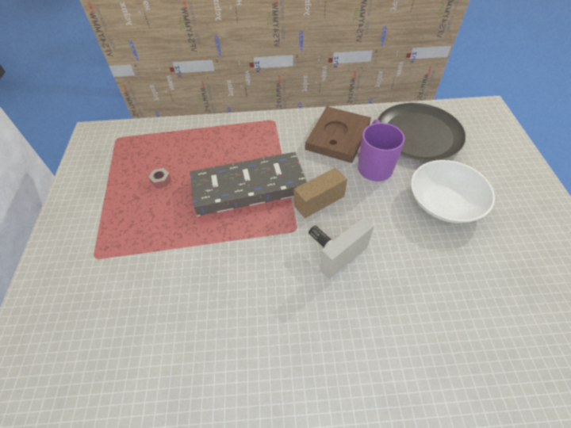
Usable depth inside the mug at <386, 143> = 7.4 centimeters
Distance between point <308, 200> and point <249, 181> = 11.9 centimeters
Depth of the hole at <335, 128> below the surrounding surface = 0.7 centimeters
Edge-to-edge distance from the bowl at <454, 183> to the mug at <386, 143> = 3.5 centimeters
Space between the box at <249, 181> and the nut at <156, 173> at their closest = 4.1 centimeters
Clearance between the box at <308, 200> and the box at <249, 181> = 0.8 centimeters
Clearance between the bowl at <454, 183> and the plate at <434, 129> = 2.5 centimeters
